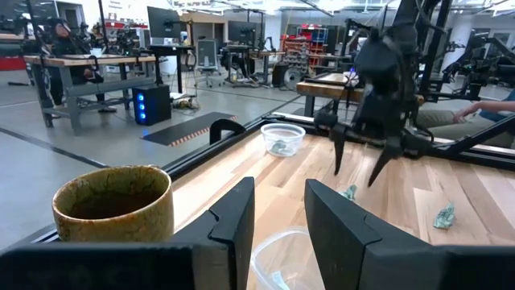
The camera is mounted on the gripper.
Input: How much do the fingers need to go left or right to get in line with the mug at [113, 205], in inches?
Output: left by 6.5
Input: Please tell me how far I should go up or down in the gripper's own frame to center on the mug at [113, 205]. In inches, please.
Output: down by 3.8
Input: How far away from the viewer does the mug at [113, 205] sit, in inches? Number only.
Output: 10.9
